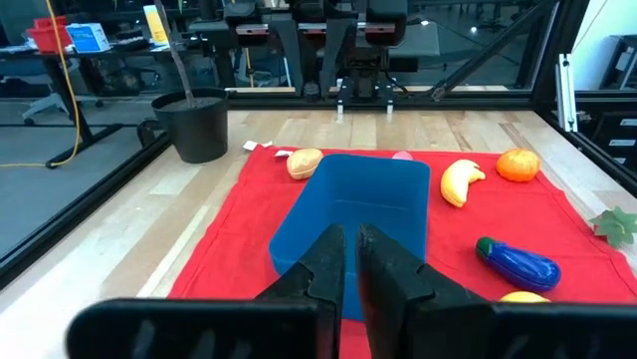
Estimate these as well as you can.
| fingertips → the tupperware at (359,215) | 11.5 inches |
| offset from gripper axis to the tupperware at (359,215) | 1.4 inches right / 4.7 inches down |
